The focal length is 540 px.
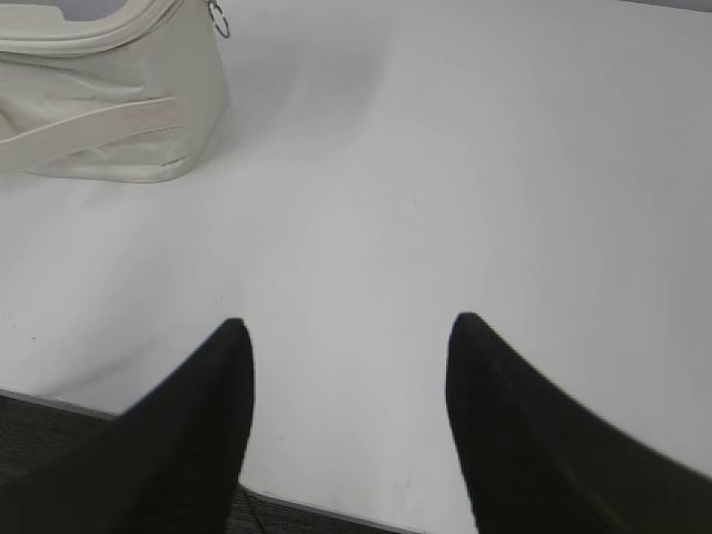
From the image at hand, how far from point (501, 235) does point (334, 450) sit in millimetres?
189

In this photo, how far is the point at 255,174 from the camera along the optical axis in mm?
432

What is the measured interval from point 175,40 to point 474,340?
0.33 meters

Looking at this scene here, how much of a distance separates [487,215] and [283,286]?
159mm

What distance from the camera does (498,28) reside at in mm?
533

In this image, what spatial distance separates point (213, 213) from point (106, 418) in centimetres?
15.8

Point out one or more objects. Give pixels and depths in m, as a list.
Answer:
- bag [106, 99]: 0.362 m

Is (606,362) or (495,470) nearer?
(495,470)

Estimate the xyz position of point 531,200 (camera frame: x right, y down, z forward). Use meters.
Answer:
(0.130, -0.035, 0.411)

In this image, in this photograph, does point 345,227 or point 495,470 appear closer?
point 495,470

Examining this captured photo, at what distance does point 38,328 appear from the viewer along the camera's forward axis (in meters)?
0.36

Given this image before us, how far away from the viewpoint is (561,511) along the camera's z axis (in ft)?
0.20

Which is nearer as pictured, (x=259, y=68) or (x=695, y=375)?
(x=695, y=375)

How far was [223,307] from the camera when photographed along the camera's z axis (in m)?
0.36

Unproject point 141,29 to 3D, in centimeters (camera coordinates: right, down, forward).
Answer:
(-12.5, -12.6, 31.9)

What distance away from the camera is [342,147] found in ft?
1.47

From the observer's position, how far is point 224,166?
1.435 feet

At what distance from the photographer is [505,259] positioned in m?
0.38
